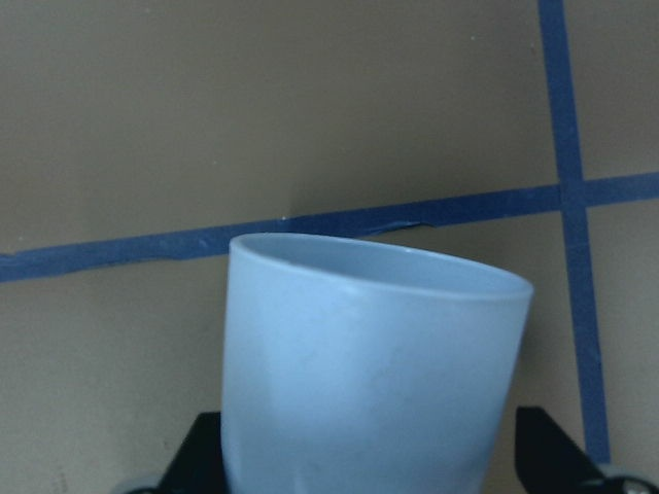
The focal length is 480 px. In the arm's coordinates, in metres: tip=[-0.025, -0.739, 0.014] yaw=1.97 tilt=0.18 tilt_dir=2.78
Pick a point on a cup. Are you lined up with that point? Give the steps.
Cup: pixel (372, 350)
Spot straight below the gripper: (367, 420)
Offset right in the image ≈ -0.008 m
Offset up in the image ≈ 0.034 m
Image right, in the arm's axes = (cos(yaw), sin(yaw)) = (cos(1.97), sin(1.97)) = (-0.389, 0.921)
Image up, in the arm's axes = (-sin(yaw), cos(yaw)) = (-0.921, -0.389)
Move = offset right × image right + offset up × image up = -0.008 × (-0.389, 0.921) + 0.034 × (-0.921, -0.389) = (-0.028, -0.021) m
Goal = tip + move = (-0.025, -0.739) + (-0.028, -0.021) = (-0.053, -0.760) m
Length of the move = √((-0.028)² + (-0.021)²) = 0.035 m
Lined up (within 0.02 m)? 0.035 ≥ 0.02, so no
